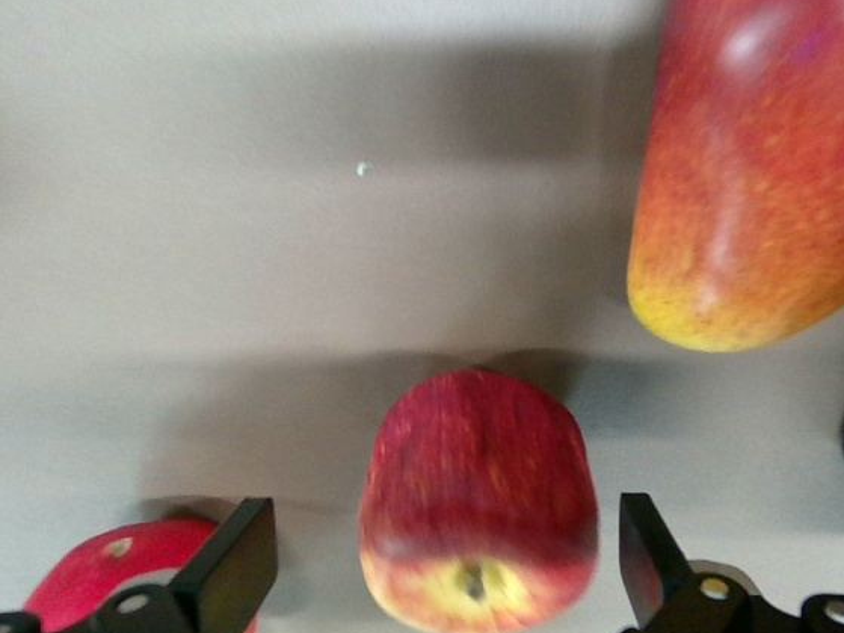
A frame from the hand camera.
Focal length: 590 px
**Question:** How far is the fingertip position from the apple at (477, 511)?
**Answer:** Approximately 2.9 cm.

